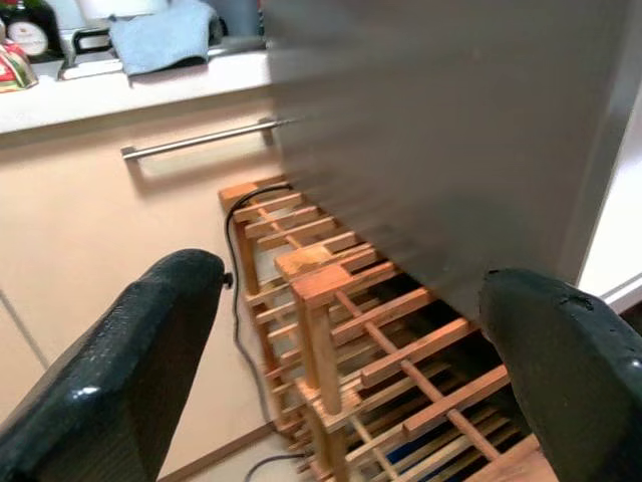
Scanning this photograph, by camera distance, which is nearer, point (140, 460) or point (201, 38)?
point (140, 460)

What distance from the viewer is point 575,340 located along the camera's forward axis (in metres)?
0.069

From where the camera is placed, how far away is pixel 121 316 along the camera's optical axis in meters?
0.065

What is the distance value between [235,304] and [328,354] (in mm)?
330

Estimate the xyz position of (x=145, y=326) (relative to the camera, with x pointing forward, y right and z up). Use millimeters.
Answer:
(64, -27, -15)

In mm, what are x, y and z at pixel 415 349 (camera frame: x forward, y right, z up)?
(324, 78, -92)

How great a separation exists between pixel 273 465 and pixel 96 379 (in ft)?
3.145

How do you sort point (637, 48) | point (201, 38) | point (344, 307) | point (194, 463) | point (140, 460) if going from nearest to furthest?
point (140, 460) < point (637, 48) < point (344, 307) < point (201, 38) < point (194, 463)

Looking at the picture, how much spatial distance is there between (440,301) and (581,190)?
203 millimetres

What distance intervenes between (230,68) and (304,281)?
0.290 m

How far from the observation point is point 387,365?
321mm

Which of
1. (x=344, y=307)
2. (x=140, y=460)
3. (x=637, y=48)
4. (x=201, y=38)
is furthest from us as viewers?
(x=201, y=38)

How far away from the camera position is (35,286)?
529mm

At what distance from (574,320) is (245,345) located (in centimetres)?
72.0

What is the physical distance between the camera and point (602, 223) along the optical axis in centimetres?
23.8

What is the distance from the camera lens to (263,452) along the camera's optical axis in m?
0.899

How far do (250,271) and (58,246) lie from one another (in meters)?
0.253

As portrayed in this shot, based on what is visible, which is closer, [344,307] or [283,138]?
[344,307]

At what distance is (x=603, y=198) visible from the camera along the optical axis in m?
0.206

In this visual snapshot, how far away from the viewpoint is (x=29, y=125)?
17.40 inches

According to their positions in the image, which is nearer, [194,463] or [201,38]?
[201,38]

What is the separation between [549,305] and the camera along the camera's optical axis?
2.97 inches

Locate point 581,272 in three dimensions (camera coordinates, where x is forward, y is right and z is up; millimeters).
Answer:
(234, 153, -22)
